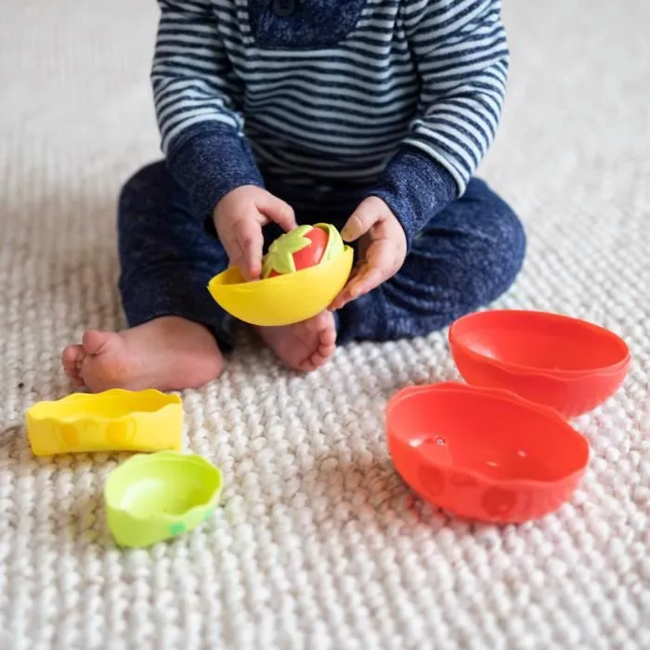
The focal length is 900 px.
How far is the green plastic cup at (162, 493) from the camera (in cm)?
58.3
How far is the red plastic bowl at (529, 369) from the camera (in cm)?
70.7
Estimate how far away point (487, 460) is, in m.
0.610
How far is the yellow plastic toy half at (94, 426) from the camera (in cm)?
62.4
